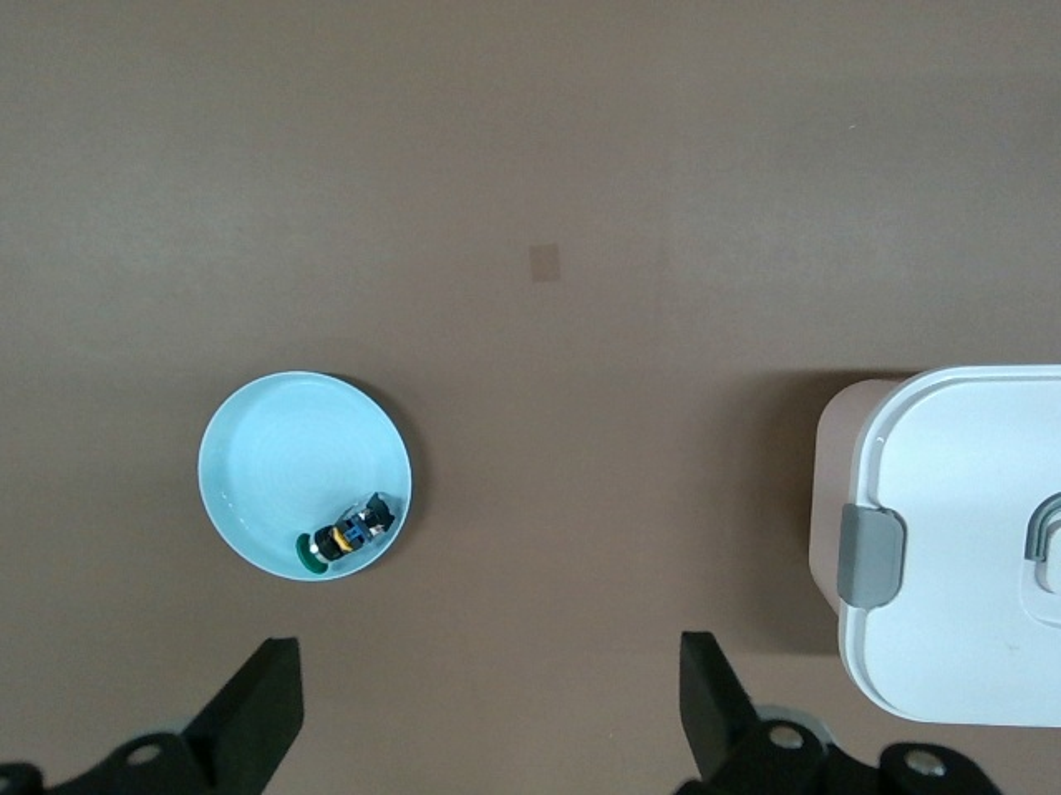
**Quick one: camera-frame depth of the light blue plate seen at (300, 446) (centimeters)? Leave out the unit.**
56.1

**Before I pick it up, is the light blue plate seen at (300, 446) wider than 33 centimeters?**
no

